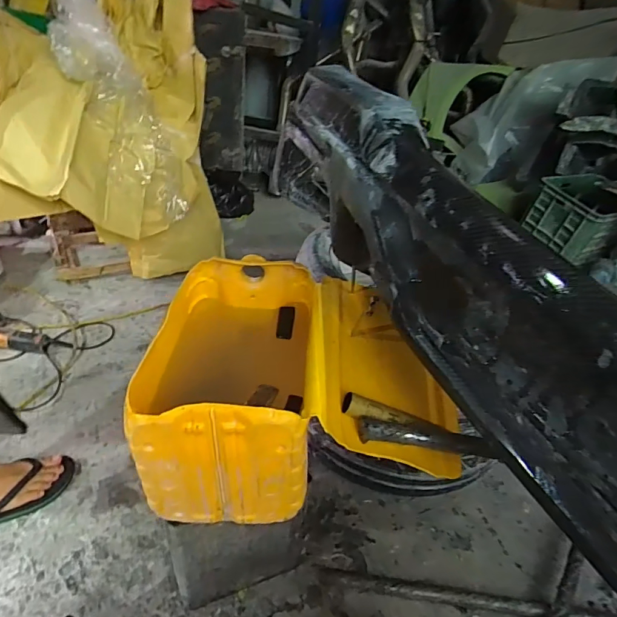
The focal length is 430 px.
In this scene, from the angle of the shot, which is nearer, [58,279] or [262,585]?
[262,585]

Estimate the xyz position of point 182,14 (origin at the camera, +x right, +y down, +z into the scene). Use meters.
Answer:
(-0.389, -0.911, 1.329)

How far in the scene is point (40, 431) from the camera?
1.074m

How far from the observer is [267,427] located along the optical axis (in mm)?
508

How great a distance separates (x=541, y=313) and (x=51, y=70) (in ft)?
4.533

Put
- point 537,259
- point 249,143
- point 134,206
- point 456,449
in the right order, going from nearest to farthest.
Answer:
point 537,259, point 456,449, point 134,206, point 249,143

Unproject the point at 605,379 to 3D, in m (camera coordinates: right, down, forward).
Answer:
(0.212, 0.051, 0.306)

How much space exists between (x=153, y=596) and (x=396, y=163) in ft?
2.863

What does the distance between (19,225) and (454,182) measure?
78.10 inches

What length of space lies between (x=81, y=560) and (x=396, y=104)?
3.273ft

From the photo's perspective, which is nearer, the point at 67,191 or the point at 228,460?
the point at 228,460

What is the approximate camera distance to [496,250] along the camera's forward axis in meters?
0.383

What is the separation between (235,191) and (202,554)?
1.833 m

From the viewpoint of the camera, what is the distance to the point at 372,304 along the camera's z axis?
0.678m

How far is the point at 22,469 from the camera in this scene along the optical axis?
0.932 meters

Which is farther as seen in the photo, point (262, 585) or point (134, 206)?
point (134, 206)

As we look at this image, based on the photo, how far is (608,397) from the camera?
1.025 feet

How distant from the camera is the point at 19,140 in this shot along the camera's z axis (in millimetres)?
1121

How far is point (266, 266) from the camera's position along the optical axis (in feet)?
2.669

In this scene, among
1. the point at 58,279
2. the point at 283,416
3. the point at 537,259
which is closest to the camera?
the point at 537,259

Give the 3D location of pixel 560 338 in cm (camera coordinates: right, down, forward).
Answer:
(20.4, 2.4, 34.7)

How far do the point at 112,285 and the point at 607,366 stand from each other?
64.72 inches

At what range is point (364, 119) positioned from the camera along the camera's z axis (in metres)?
0.569
